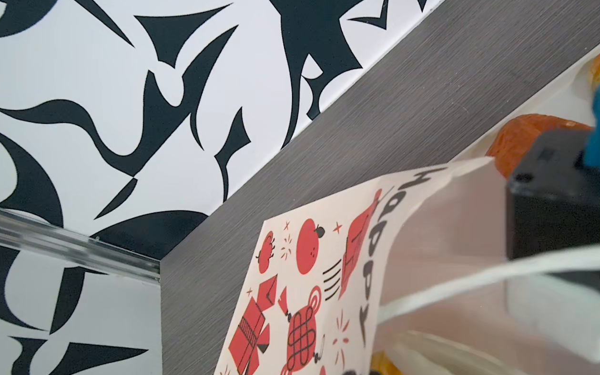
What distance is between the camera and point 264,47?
49.1 centimetres

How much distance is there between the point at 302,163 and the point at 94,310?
40.5 centimetres

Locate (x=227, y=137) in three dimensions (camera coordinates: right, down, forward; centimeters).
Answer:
(-11.2, -7.5, 56.3)

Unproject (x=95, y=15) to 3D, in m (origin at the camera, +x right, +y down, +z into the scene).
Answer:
(-0.229, -0.184, 0.433)

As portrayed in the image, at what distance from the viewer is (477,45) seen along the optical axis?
0.385 meters

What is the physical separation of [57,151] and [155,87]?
0.160 meters

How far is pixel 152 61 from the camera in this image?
475mm

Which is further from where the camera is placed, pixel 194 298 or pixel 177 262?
pixel 177 262

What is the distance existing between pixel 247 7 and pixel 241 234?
0.986 feet

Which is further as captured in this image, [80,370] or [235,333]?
[80,370]

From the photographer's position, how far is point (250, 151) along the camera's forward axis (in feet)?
1.927

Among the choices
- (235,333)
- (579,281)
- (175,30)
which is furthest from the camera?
(175,30)

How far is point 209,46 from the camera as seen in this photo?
0.479 metres

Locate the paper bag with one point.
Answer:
(285, 308)

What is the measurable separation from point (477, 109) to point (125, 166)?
515mm

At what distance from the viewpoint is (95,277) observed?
24.00 inches

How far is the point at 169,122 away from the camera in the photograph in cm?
52.9

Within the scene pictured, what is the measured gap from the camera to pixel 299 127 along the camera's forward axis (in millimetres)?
579
